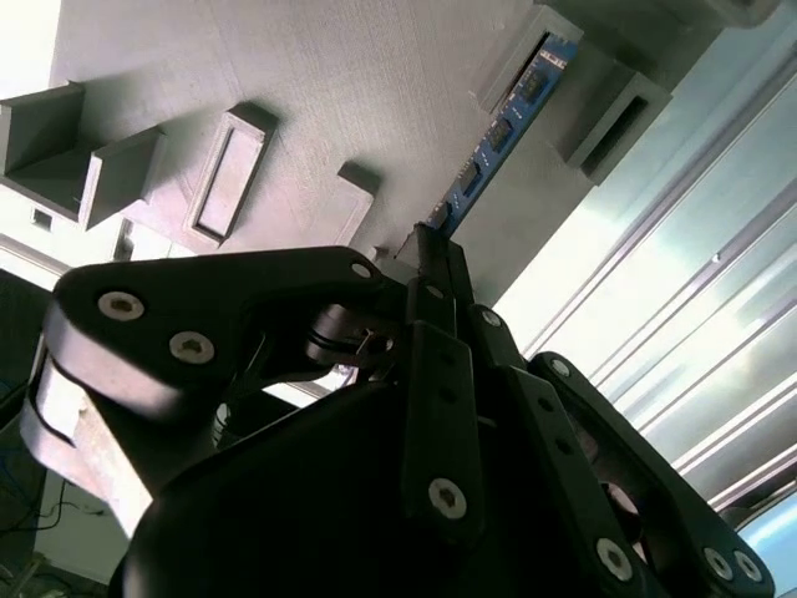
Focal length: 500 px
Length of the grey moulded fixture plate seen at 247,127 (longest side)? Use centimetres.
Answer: 5.9
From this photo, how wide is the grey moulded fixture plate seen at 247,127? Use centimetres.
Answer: 1.8
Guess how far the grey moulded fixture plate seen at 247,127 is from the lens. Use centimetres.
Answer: 18.4
